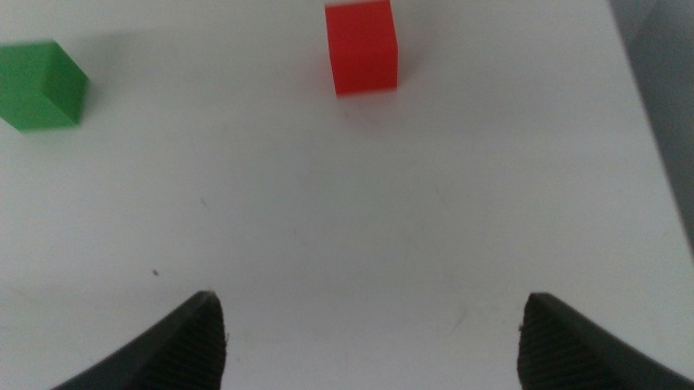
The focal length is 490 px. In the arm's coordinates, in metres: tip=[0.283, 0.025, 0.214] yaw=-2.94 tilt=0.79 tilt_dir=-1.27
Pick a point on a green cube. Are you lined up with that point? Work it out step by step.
Green cube: at (40, 85)
Where the gripper would land if it went straight down: (388, 383)
Gap right in the image ≈ -0.251 m
Gap up in the image ≈ 0.201 m
Image right, in the arm's axes = (cos(yaw), sin(yaw)) = (cos(-2.94), sin(-2.94)) = (-0.980, -0.200)
Image up, in the arm's axes = (-sin(yaw), cos(yaw)) = (0.200, -0.980)
Move = gap right × image right + gap up × image up = -0.251 × (-0.980, -0.200) + 0.201 × (0.200, -0.980) = (0.286, -0.147) m
Target = tip + move = (0.283, 0.025) + (0.286, -0.147) = (0.569, -0.122) m
Length of the move = √(0.286² + (-0.147)²) = 0.322 m
Lined up (within 0.02 m)? 0.322 ≥ 0.02, so no
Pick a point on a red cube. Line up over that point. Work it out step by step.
Red cube: at (363, 47)
Where the gripper would land if it went straight down: (388, 383)
Gap right in the image ≈ -0.012 m
Gap up in the image ≈ 0.218 m
Image right, in the arm's axes = (cos(yaw), sin(yaw)) = (cos(-2.94), sin(-2.94)) = (-0.980, -0.200)
Image up, in the arm's axes = (-sin(yaw), cos(yaw)) = (0.200, -0.980)
Move = gap right × image right + gap up × image up = -0.012 × (-0.980, -0.200) + 0.218 × (0.200, -0.980) = (0.055, -0.211) m
Target = tip + move = (0.283, 0.025) + (0.055, -0.211) = (0.338, -0.186) m
Length of the move = √(0.055² + (-0.211)²) = 0.218 m
Lined up already (within 0.02 m)? 0.218 ≥ 0.02, so no
